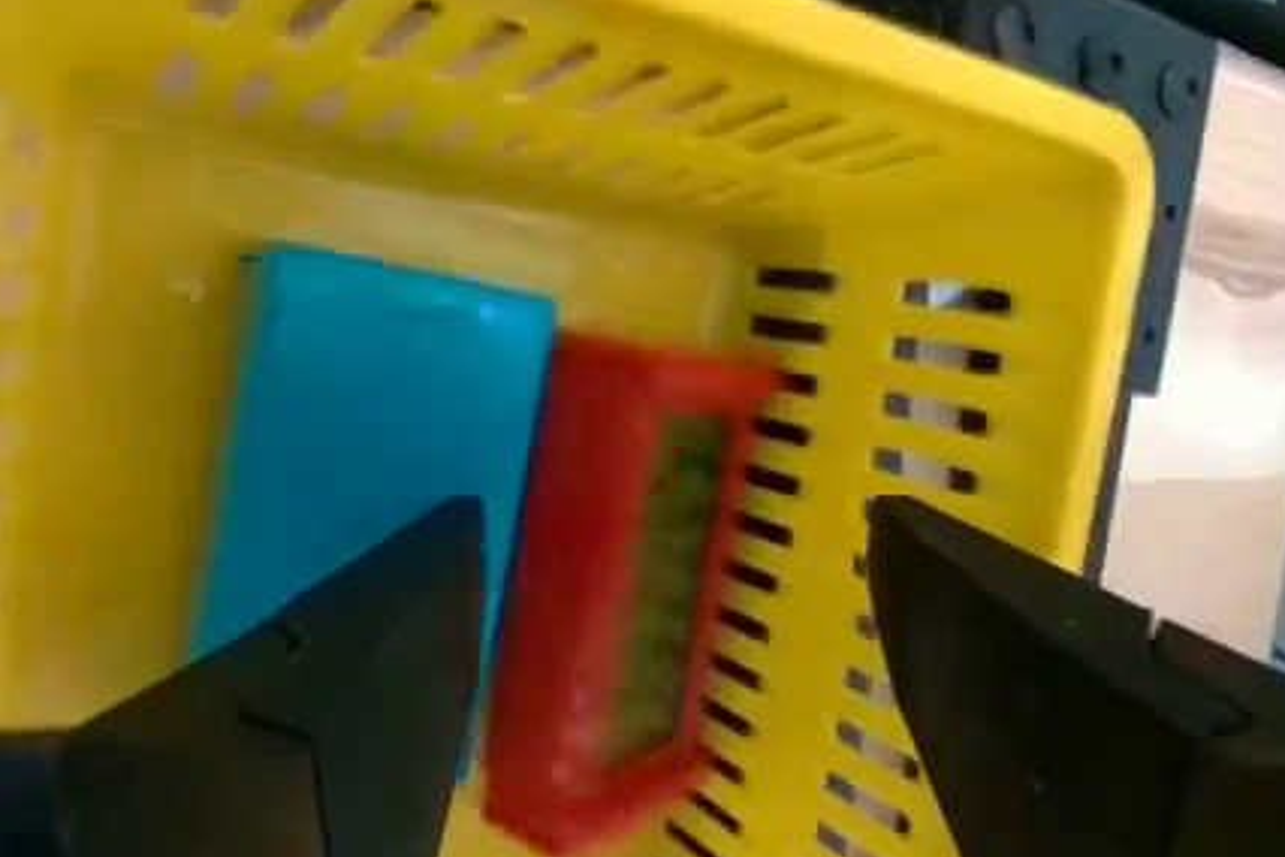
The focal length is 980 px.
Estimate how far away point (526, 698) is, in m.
0.123
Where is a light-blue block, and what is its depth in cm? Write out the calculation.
Location: (390, 378)
Endpoints: (226, 446), (522, 489)
Span in pixels = √((522 - 226)² + (489 - 446)²) = 299 px
True span ≈ 3.4 cm
Depth = focal length × true span / span in pixels = 980 × 3.4 / 299 = 11.1 cm
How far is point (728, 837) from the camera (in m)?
0.140
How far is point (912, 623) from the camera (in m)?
0.092
